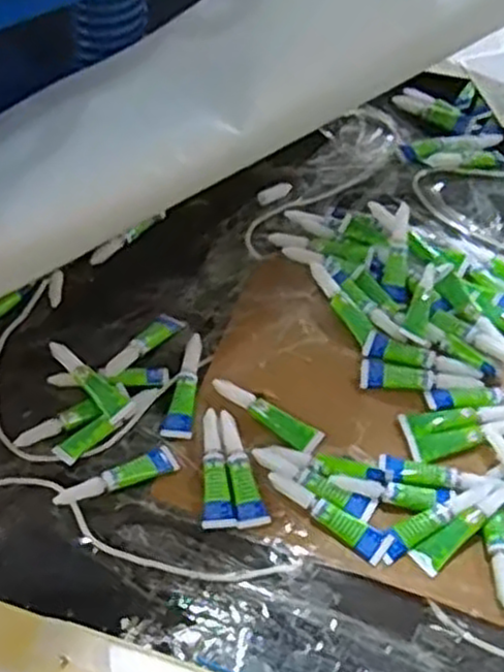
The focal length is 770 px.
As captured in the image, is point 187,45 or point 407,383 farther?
point 407,383

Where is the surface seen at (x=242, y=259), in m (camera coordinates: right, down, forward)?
(-0.009, -0.058, 0.624)

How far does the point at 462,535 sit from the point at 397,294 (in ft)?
0.65

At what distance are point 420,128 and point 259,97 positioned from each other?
309mm

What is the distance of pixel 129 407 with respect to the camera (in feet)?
1.64

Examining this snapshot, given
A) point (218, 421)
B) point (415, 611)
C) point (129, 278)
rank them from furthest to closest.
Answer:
point (129, 278), point (218, 421), point (415, 611)

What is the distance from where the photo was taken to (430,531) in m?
0.47

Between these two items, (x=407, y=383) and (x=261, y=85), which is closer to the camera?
(x=261, y=85)

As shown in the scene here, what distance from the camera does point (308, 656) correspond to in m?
0.42

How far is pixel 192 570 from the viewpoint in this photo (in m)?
0.45

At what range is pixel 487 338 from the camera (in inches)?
22.27

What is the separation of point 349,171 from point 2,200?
0.37m

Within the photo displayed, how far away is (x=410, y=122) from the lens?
0.76 metres

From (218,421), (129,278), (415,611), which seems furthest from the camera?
(129,278)

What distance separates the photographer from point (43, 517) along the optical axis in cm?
46.1

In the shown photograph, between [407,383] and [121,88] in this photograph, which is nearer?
[121,88]

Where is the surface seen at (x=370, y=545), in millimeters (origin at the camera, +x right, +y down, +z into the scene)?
(71, 126, 460)

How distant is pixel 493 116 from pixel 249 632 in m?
0.54

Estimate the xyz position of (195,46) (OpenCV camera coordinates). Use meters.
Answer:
(-0.035, -0.168, 0.480)

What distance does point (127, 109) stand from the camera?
1.499 feet

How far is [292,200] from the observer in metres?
0.68

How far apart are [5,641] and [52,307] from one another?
27.1 centimetres

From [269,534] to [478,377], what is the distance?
7.40 inches
